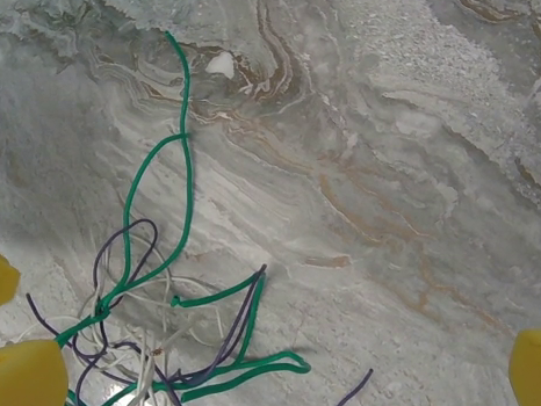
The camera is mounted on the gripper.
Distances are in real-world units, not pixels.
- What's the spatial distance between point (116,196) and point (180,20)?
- ~13 cm
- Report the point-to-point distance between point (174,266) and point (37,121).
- ~16 cm
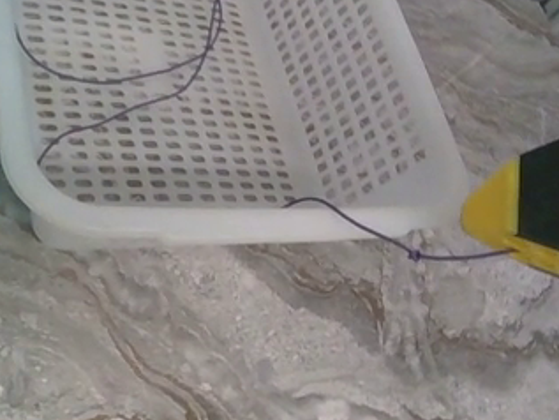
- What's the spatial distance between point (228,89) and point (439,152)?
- ~16 cm
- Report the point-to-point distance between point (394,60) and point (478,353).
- ~21 cm
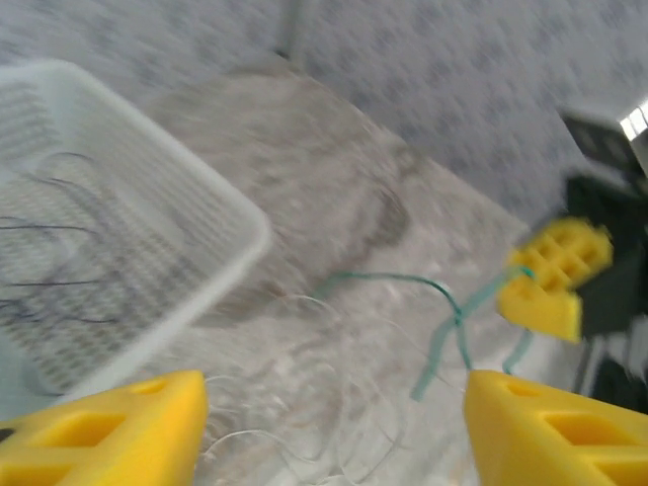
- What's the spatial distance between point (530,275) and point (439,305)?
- ~30 cm
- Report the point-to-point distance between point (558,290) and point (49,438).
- ~22 cm
